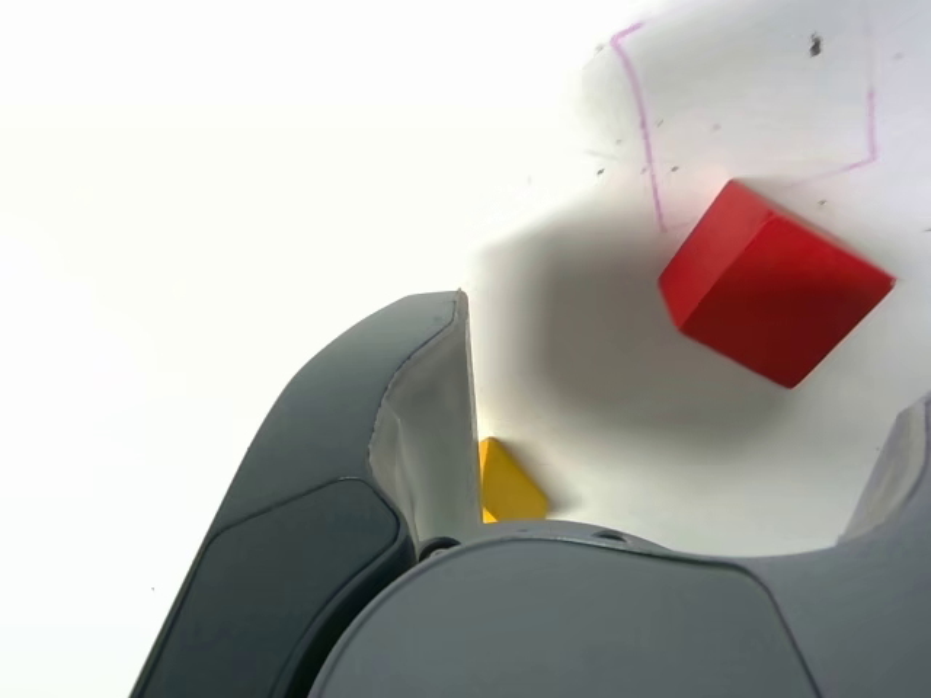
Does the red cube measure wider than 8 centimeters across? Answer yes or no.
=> No
